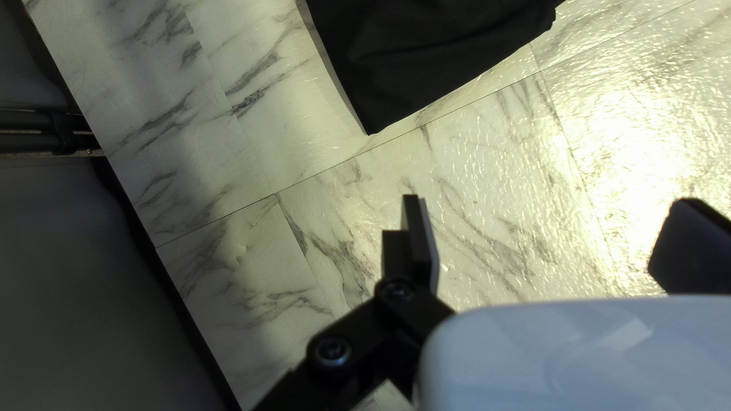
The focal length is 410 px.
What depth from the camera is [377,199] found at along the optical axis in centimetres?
45.4

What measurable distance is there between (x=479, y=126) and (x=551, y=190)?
0.333 feet

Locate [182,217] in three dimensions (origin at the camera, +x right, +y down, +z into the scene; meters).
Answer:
(-0.208, 0.000, 0.470)

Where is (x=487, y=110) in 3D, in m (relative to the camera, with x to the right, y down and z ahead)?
(0.124, -0.110, 0.432)

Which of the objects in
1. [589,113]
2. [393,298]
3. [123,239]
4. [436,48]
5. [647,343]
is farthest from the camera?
[123,239]

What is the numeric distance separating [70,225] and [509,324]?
472mm

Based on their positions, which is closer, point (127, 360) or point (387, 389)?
point (127, 360)

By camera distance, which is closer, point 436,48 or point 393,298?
point 393,298

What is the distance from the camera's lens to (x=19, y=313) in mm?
342

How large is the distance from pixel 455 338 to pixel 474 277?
399 millimetres

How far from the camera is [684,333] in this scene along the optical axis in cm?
7.6

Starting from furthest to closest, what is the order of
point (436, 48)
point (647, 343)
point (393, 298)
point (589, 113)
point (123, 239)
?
point (123, 239) → point (589, 113) → point (436, 48) → point (393, 298) → point (647, 343)

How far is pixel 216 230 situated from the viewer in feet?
1.541

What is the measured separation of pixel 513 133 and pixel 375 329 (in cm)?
38.1

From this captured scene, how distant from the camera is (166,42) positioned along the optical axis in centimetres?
44.1

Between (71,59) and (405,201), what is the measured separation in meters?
0.484

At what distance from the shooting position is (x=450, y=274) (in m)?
0.461

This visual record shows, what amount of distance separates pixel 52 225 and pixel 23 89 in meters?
0.148

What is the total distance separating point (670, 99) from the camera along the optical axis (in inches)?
16.45

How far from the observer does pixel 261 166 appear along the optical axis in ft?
1.495

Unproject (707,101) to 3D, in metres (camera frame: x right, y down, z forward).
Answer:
(0.337, -0.115, 0.415)

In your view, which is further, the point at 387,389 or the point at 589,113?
the point at 387,389

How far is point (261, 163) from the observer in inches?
17.92
